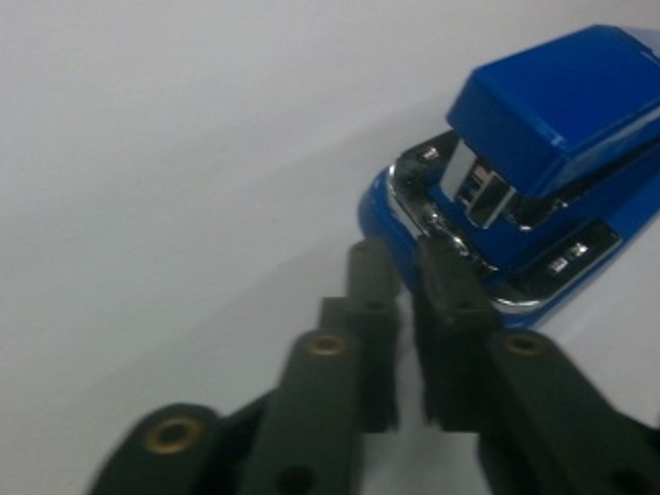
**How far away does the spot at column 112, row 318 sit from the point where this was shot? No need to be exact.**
10 centimetres

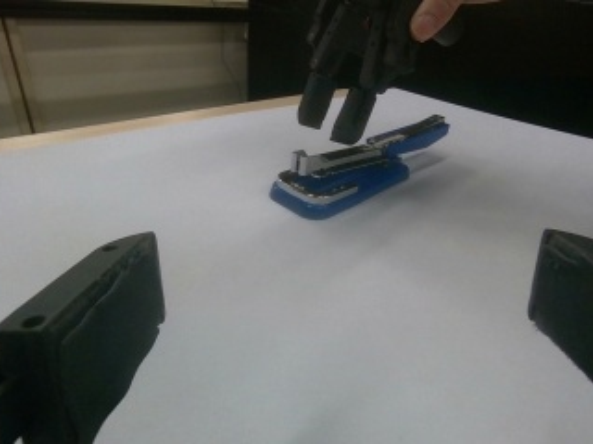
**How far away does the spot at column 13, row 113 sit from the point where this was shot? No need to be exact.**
128 centimetres

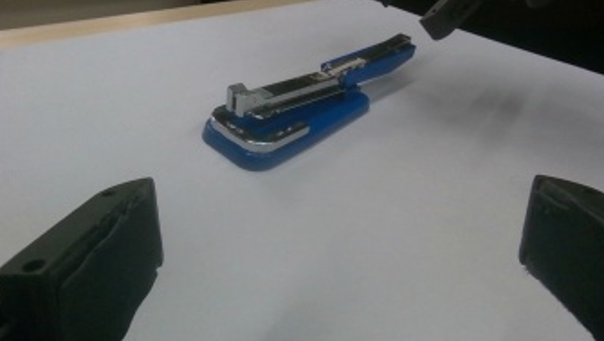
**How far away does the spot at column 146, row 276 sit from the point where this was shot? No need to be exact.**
8 centimetres

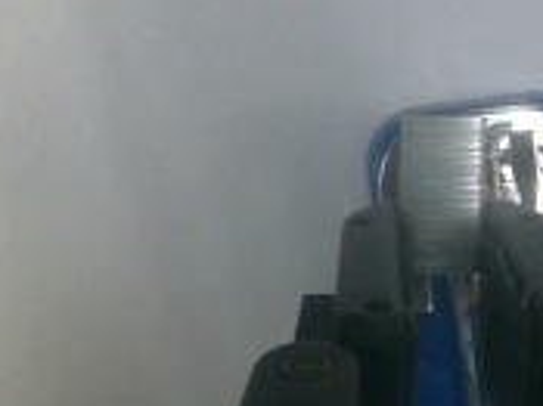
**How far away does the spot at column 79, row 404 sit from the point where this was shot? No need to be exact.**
20 centimetres

